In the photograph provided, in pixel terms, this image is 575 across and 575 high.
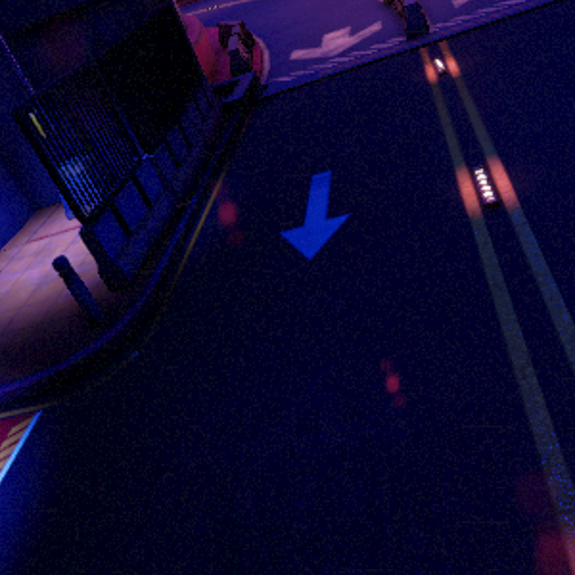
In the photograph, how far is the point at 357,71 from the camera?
51.3 feet

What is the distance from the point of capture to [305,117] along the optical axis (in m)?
14.0

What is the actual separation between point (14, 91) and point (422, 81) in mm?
8544

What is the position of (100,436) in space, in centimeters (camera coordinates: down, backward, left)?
(168, -695, 207)

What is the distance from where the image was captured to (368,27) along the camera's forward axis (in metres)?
19.4

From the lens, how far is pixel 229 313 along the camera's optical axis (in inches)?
321

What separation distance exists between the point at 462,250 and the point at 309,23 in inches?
735

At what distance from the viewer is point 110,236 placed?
9.43 m

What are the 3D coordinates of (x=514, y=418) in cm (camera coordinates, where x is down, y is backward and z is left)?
(112, -504, -193)

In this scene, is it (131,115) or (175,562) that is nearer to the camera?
(175,562)

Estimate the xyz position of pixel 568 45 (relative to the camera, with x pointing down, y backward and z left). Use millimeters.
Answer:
(-4732, -11922, -5540)

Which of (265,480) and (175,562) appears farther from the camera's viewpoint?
(265,480)

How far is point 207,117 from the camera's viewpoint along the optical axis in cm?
1460

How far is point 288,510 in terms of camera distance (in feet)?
16.8

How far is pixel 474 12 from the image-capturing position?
1647cm

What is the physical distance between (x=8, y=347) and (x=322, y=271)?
4785 millimetres

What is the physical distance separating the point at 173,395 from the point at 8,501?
1.99 meters

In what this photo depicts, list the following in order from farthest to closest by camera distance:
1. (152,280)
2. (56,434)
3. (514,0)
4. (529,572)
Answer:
(514,0) > (152,280) > (56,434) > (529,572)

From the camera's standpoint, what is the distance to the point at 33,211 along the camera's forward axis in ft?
47.6

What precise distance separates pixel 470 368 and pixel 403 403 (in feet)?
2.37

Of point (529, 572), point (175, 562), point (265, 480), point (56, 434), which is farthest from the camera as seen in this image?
point (56, 434)

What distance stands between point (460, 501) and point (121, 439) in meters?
3.81

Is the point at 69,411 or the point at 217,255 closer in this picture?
the point at 69,411
